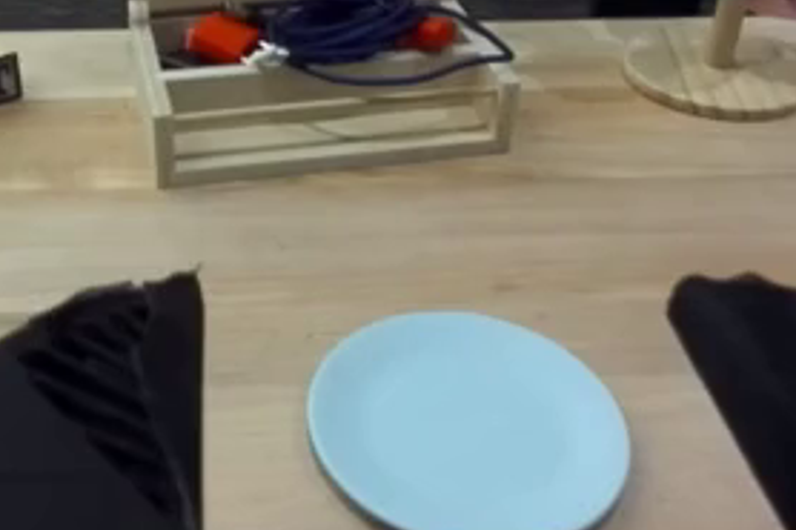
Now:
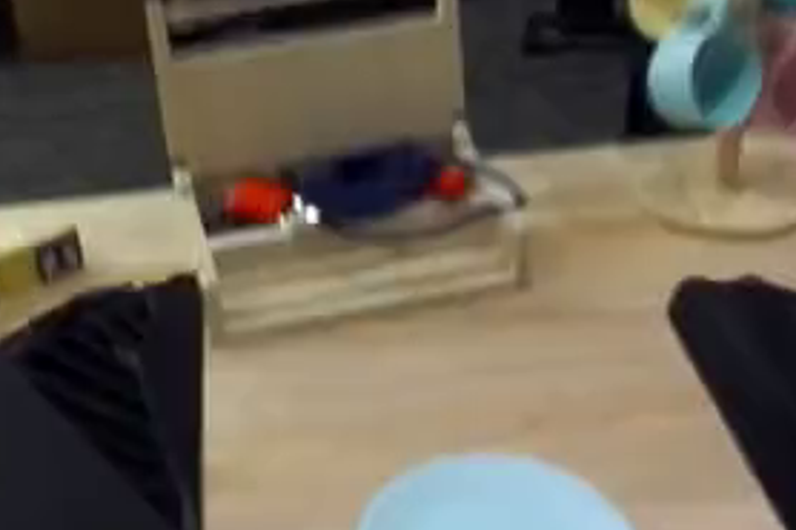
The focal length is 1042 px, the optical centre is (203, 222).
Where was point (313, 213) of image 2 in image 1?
[281, 53]
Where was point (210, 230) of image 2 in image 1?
[166, 64]
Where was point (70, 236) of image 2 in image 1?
[8, 62]
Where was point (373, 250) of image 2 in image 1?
[343, 99]
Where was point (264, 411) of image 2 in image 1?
[214, 257]
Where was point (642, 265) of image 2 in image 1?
[627, 134]
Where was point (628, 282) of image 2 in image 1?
[611, 151]
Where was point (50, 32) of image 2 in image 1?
out of view
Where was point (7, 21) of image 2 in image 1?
out of view
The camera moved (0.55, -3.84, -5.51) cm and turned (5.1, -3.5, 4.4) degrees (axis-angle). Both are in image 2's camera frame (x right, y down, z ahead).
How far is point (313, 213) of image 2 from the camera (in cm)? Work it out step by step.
In image 1: (281, 53)
Lens distortion: small
Corrected for the turn = (281, 53) rotated by (-5.1, 3.5, -4.4) degrees = (335, 138)
Disparity in y = 138 - 213 = -75 px
Pixels from centre = 138 - 222 = -84 px
Depth = (focal length × move down - pixels from centre × move ahead) / disparity = (1042 × (-3.84) - (-84) × (-5.51)) / (-75) = (-4001.28 - 462.84) / (-75) = -4464.12 / (-75) = 59.5 cm
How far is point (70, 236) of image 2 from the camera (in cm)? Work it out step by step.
In image 1: (8, 62)
Lens distortion: small
Corrected for the turn = (8, 62) rotated by (-5.1, 3.5, -4.4) degrees = (67, 170)
Disparity in y = 170 - 236 = -66 px
Pixels from centre = 170 - 222 = -52 px
Depth = (focal length × move down - pixels from centre × move ahead) / disparity = (1042 × (-3.84) - (-52) × (-5.51)) / (-66) = (-4001.28 - 286.52) / (-66) = -4287.8 / (-66) = 65.0 cm
